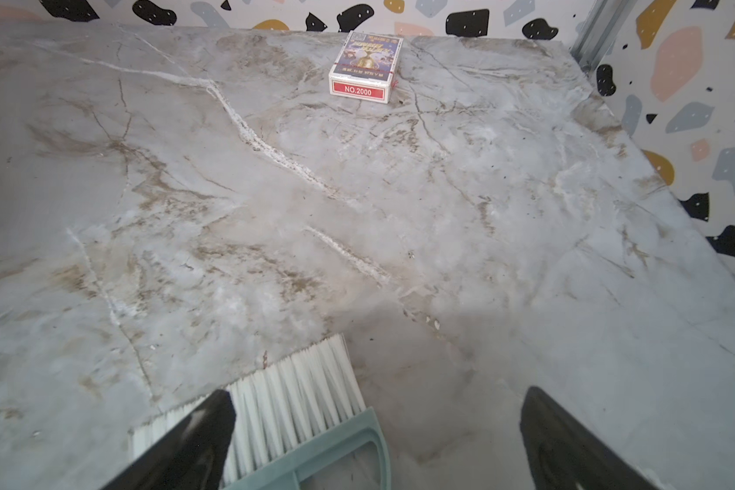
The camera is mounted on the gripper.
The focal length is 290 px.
Prompt: Find the left/right offset of the small printed card box @ (363, 65) relative to the tips of the gripper.
Response: 10 mm left

Prompt: Depth estimate for the small printed card box @ (363, 65), please.
Response: 289 mm

